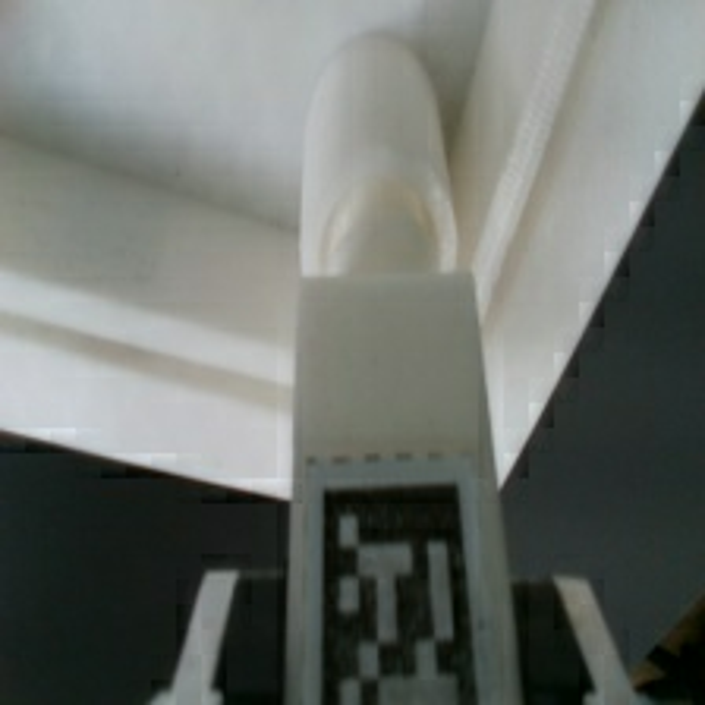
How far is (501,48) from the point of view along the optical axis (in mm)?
103

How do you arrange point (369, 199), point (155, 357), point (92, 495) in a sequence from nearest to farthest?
point (369, 199), point (155, 357), point (92, 495)

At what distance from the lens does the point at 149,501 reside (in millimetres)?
177

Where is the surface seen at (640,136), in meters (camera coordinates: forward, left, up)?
(0.093, -0.053, 0.022)

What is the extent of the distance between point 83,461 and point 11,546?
0.047 m

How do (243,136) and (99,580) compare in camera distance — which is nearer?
(243,136)

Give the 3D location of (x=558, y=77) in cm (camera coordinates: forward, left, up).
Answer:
(9.0, -3.6, 2.7)

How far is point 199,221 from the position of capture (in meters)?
0.124

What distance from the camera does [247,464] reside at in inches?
5.18

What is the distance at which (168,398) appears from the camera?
12.1cm

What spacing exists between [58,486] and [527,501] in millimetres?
168

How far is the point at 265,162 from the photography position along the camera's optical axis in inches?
4.80

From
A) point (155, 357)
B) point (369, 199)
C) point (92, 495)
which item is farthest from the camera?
point (92, 495)

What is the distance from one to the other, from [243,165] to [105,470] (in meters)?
0.089

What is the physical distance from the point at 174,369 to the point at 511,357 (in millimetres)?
80

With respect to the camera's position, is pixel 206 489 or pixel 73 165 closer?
pixel 73 165

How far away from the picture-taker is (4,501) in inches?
6.86

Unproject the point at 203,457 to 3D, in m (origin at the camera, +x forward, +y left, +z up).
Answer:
(0.130, 0.040, -0.016)

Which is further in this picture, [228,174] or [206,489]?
[206,489]

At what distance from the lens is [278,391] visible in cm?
12.3

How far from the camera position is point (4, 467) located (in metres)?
0.167

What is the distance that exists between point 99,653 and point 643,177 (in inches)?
9.13
